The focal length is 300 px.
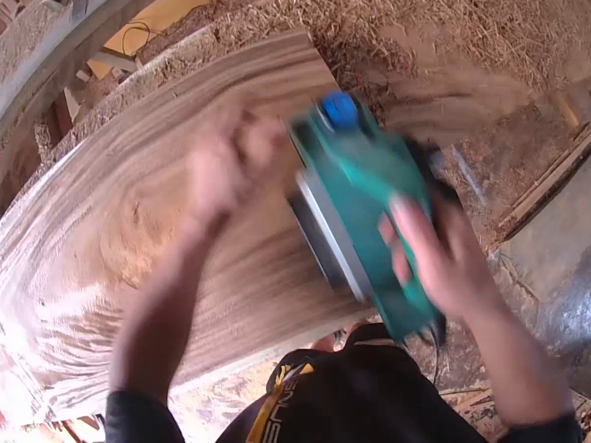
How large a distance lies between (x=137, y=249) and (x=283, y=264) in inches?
8.63

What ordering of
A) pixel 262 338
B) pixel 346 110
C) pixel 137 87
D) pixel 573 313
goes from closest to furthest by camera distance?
pixel 346 110 < pixel 262 338 < pixel 137 87 < pixel 573 313

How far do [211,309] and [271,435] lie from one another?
0.186 m

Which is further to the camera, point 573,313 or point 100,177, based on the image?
point 573,313

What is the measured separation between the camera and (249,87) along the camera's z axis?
15.57 inches

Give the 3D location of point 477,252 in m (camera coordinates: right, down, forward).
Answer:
(0.142, 0.024, 0.203)

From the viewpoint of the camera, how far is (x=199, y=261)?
0.308m

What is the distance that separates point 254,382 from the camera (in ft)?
4.345

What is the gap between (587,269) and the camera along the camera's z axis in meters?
1.291

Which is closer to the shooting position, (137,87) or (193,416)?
(137,87)

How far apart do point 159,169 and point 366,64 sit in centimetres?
36.8

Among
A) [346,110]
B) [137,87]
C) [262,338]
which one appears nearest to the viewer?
[346,110]

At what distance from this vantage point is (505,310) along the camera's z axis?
0.652 ft

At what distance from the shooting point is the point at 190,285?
30.6 cm

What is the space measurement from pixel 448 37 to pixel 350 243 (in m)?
0.466

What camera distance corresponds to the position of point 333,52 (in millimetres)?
443

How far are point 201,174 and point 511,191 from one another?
64.01 inches

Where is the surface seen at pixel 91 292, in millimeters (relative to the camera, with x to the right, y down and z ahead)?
(-340, 110, 397)

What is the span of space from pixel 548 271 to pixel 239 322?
179.2 centimetres

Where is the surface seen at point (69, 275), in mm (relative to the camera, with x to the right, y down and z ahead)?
(-393, 86, 398)

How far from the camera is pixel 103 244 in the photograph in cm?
39.7

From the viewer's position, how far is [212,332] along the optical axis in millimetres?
388

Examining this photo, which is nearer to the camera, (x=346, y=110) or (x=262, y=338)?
(x=346, y=110)
